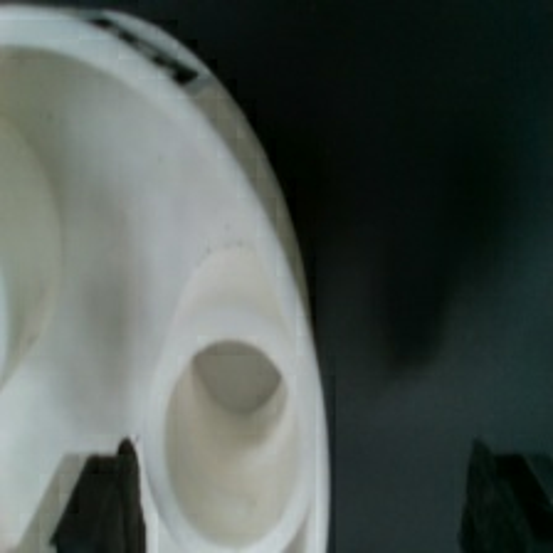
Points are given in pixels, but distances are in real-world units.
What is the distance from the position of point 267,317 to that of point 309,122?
0.109 feet

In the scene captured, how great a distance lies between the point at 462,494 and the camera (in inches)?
4.48

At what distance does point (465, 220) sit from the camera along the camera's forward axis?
0.314 feet

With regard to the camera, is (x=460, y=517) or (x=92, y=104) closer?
(x=92, y=104)

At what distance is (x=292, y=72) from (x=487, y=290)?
0.192ft

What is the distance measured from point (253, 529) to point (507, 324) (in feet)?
0.236

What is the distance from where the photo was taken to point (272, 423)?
91 millimetres

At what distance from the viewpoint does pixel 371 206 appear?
9.5 cm

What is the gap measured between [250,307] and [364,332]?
0.043 meters

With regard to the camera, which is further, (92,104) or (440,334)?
(440,334)

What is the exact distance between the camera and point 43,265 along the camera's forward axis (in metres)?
0.080

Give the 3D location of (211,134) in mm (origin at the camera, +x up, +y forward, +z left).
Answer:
(12, 60, 11)

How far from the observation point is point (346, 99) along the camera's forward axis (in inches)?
3.53

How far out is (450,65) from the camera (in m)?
0.089

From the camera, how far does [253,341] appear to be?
69 millimetres

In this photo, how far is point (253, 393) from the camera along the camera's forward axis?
96mm

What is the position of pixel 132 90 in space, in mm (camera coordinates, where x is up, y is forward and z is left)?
(21, 80, 30)

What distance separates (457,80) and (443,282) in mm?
28

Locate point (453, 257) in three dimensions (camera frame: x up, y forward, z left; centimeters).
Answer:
(0.2, 9.8, -4.3)

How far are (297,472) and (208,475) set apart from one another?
20 mm

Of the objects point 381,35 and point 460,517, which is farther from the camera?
point 460,517
